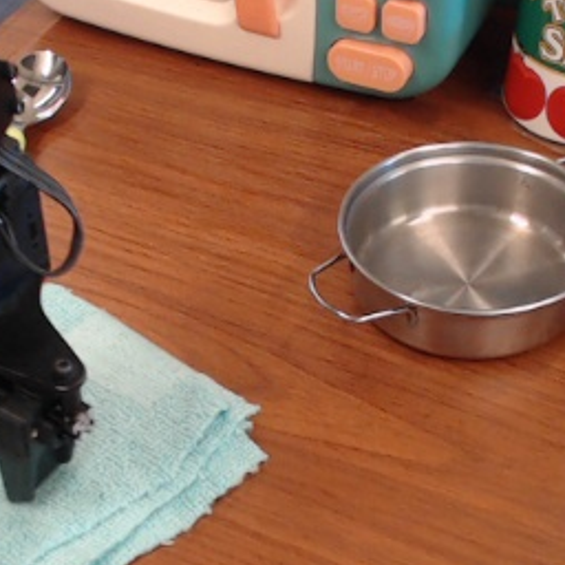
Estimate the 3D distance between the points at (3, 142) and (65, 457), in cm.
11.8
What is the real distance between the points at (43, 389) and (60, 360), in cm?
1.3
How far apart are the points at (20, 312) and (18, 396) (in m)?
0.026
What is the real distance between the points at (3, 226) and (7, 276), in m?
0.019
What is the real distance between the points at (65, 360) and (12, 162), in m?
0.059
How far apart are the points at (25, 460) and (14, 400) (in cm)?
2.1
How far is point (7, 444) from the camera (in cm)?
41.0
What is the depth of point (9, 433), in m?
0.404
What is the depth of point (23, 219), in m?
0.399
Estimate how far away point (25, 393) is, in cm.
40.2
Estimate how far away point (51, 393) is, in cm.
40.5
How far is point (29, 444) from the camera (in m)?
0.407
